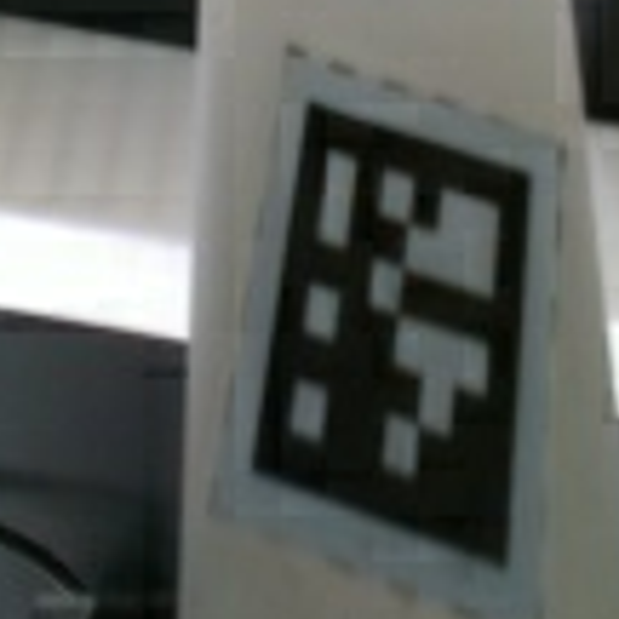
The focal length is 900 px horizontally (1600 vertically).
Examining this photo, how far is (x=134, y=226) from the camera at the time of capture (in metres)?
0.185

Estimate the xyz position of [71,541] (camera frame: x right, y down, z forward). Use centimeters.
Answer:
(-8.2, 4.5, 32.2)

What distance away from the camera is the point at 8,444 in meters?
0.295

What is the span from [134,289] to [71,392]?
0.304 feet

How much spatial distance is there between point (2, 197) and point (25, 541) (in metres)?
0.152

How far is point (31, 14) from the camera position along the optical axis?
0.200 m

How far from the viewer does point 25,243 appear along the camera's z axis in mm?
188

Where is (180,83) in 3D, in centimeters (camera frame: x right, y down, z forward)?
(-2.8, -2.8, 19.8)

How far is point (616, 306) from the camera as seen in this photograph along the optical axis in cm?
18.4

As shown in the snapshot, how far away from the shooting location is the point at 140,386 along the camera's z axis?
271mm

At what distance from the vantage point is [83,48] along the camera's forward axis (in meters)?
0.200

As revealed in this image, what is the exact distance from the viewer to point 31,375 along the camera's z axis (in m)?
0.274

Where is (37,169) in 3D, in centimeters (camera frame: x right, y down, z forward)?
(-5.6, -1.6, 18.8)

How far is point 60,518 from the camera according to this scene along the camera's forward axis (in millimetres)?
316

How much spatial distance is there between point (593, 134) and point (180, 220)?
0.091 meters

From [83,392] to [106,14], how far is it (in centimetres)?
9.5
